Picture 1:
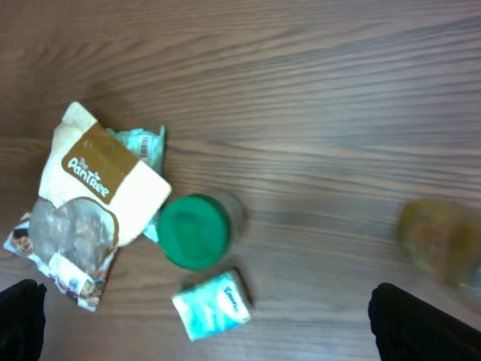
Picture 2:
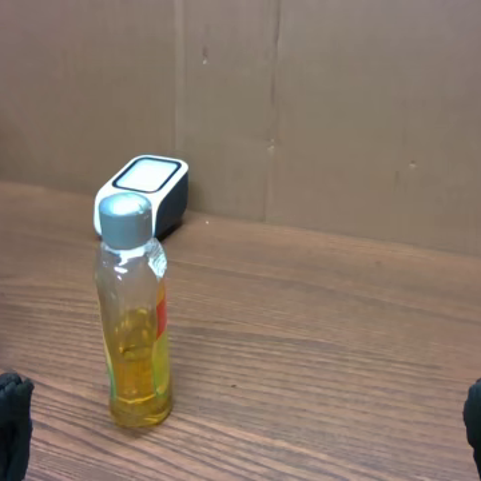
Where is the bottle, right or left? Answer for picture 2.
left
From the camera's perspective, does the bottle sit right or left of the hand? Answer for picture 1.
right
